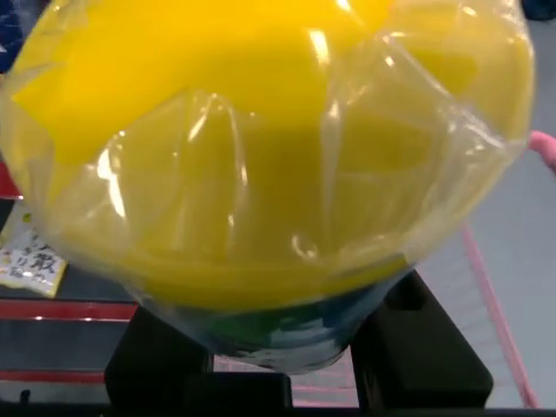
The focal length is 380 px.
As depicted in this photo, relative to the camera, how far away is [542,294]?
1641mm

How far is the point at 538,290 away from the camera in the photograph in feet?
5.406

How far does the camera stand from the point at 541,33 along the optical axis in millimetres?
2847

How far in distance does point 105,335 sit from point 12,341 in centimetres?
23.9

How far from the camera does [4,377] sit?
0.918 metres

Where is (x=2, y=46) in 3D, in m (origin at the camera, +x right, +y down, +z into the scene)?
(-0.188, -0.111, 0.244)

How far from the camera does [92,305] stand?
2.268ft

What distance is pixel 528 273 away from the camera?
5.505ft

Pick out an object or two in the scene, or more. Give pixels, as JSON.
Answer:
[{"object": "held can", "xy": [269, 151]}]

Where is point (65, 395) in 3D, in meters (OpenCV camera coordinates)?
(-0.552, 0.487, 0.943)

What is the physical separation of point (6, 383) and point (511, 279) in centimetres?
181.2

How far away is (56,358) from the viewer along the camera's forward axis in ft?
3.139

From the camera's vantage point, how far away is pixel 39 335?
0.970 meters
